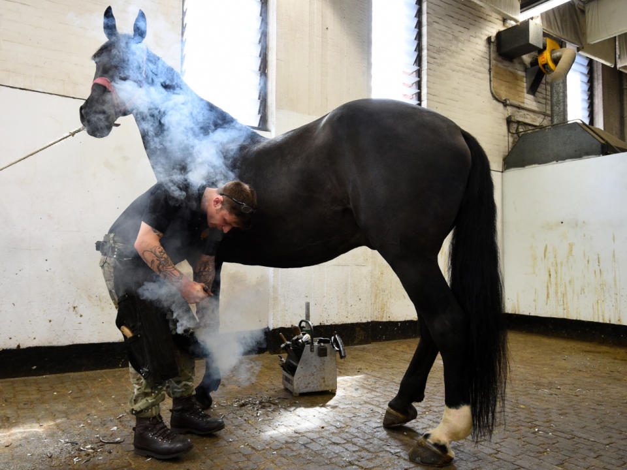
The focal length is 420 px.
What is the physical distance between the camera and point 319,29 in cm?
506

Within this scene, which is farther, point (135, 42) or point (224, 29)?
point (224, 29)

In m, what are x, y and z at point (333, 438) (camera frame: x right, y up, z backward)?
(0.11, -1.11, -2.30)

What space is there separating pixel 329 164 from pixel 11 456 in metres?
2.11

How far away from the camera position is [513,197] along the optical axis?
6797mm

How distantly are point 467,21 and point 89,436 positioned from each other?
23.6 ft

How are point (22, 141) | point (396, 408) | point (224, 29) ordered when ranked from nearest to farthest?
point (396, 408)
point (22, 141)
point (224, 29)

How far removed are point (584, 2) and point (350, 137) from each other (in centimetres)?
768

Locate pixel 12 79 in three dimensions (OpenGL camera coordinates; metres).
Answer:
(-2.48, 1.29, -3.50)

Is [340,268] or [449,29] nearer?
[340,268]

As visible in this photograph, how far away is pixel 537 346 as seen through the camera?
528 centimetres

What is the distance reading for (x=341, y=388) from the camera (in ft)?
10.9

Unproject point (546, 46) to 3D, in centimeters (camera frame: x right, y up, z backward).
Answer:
(398, 323, -722)

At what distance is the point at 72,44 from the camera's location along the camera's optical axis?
147 inches

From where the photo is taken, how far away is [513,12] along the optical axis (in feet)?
19.9

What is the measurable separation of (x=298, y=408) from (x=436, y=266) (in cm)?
147

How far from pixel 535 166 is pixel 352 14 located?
140 inches

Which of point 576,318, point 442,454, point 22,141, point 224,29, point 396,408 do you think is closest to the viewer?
point 442,454

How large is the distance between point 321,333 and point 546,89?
6237 mm

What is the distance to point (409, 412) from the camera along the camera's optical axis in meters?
2.44

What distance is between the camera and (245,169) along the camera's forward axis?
7.53ft

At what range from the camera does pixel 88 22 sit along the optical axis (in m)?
3.78

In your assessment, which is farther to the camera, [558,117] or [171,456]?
[558,117]
